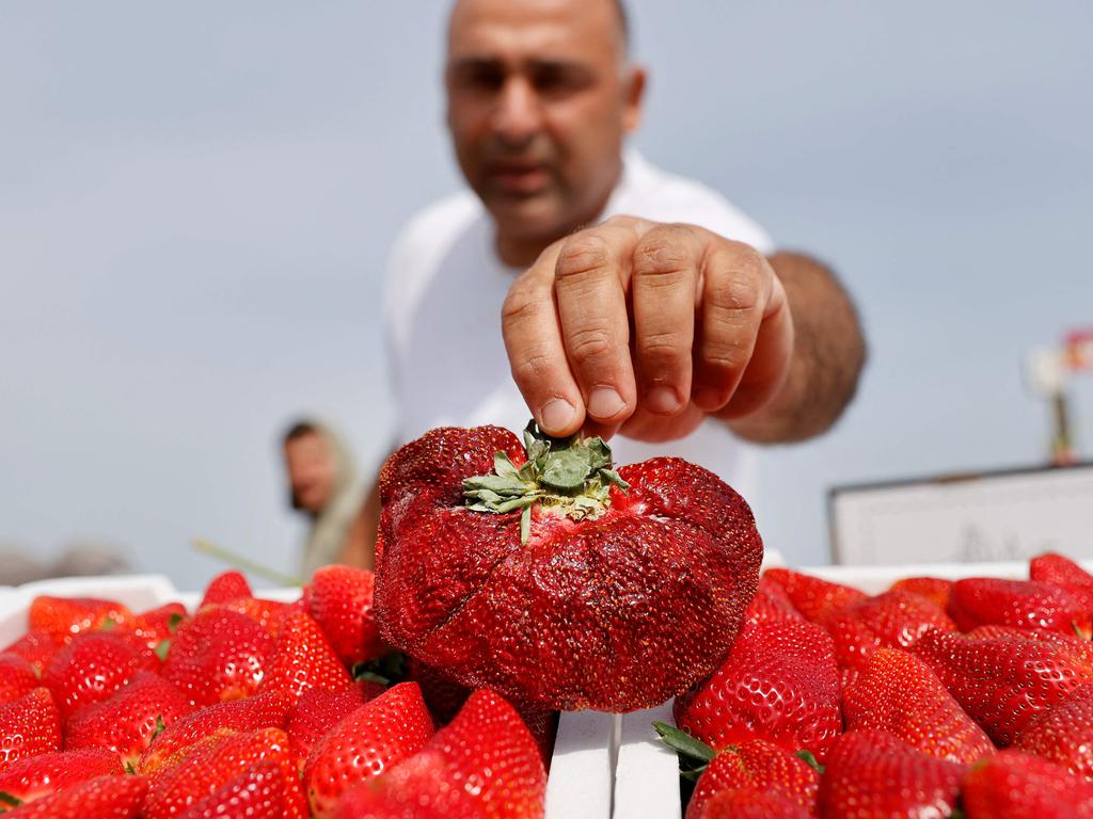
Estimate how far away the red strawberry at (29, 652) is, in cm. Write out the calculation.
Opposite edges: (0, 652), (41, 675)
Physical size ≈ 1.9 cm
Size in the image = √((41 − 0)² + (675 − 652)²) = 47 px
Focal length ≈ 830 px
Distance from the camera = focal length × physical size ÷ size in the image = 830 × 1.9 ÷ 47 = 33.6 cm
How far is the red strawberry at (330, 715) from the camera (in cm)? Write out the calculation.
Opposite edges: (295, 754), (377, 683)
Physical size ≈ 2.9 cm
Size in the image = √((377 − 295)² + (754 − 683)²) = 108 px
Distance from the camera = focal length × physical size ÷ size in the image = 830 × 2.9 ÷ 108 = 22.3 cm
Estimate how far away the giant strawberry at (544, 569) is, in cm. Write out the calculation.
Opposite edges: (374, 565), (761, 565)
Physical size ≈ 9.6 cm
Size in the image = 761 − 374 = 387 px
Distance from the camera = focal length × physical size ÷ size in the image = 830 × 9.6 ÷ 387 = 20.6 cm
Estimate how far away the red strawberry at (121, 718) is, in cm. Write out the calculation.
Opposite edges: (74, 749), (155, 675)
Physical size ≈ 3.4 cm
Size in the image = √((155 − 74)² + (749 − 675)²) = 110 px
Distance from the camera = focal length × physical size ÷ size in the image = 830 × 3.4 ÷ 110 = 25.7 cm
